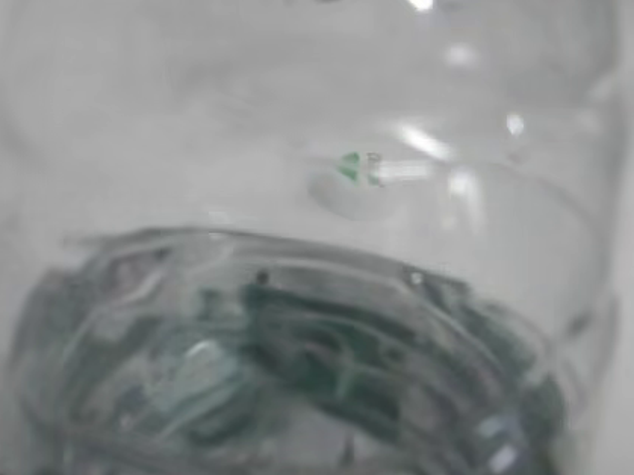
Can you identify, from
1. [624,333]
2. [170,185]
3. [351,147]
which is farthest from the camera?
[351,147]

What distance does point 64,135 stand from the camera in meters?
0.33

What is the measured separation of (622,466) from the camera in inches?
7.82

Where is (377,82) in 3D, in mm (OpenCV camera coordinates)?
(32, -84, 405)

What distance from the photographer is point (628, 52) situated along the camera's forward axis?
450 mm

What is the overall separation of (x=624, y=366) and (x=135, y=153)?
0.686 ft

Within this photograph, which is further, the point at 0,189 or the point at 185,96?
the point at 185,96

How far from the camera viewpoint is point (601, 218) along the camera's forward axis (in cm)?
30.7

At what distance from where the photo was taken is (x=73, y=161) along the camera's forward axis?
1.032ft

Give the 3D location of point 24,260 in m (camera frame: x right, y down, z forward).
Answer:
(-0.103, 0.008, 0.255)

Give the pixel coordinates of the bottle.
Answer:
(295, 277)

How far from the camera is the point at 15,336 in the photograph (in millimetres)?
222

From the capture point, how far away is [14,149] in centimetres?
31.8

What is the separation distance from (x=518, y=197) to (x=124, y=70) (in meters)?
0.21

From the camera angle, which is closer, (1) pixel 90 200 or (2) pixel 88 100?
(1) pixel 90 200

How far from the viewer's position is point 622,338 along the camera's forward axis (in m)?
0.24

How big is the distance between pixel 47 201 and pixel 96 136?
0.06 m

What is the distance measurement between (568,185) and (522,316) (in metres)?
0.10
